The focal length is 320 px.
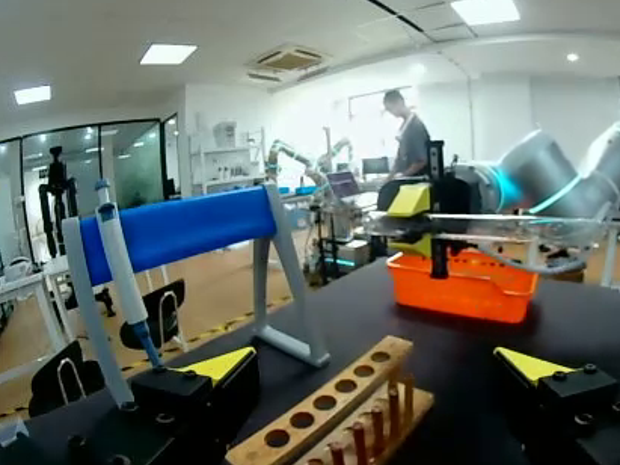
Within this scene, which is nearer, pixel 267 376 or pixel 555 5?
pixel 267 376

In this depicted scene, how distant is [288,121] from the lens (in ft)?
18.455

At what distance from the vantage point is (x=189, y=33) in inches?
109.46

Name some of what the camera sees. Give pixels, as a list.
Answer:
- rack (329, 438)

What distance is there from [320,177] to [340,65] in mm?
2415

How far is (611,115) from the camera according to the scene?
2935 millimetres

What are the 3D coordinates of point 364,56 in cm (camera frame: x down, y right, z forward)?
(-251.7, 67.2, 404.6)

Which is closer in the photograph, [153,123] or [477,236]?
[477,236]

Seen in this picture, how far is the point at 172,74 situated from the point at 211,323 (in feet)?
11.658

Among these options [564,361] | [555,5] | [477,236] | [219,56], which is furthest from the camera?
[219,56]

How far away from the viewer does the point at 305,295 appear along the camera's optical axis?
45.6 centimetres

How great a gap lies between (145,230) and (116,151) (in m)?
5.870

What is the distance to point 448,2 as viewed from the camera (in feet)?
7.393

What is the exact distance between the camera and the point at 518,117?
13.153 ft

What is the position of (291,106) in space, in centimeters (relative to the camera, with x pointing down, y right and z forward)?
(-232.3, -40.3, 564.8)

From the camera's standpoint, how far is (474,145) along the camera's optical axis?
463.4 cm

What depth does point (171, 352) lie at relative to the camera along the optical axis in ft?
6.135

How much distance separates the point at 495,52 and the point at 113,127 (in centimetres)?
617.7
